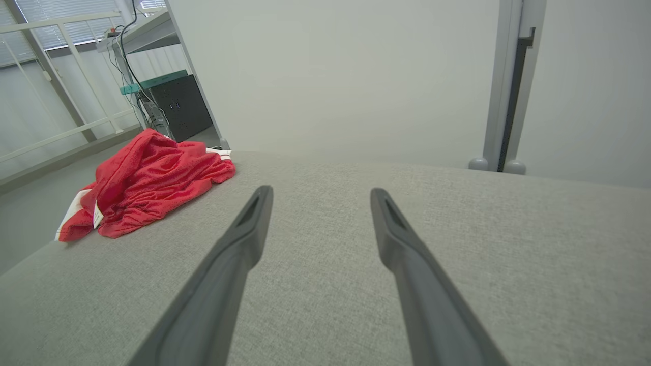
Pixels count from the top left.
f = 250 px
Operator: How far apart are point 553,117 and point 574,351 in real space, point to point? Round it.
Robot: Around 49cm, point to point.
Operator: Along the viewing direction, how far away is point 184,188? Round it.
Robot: Point 184,188 sits about 38cm away.
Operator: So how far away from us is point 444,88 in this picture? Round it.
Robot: The camera is 53cm from point 444,88.
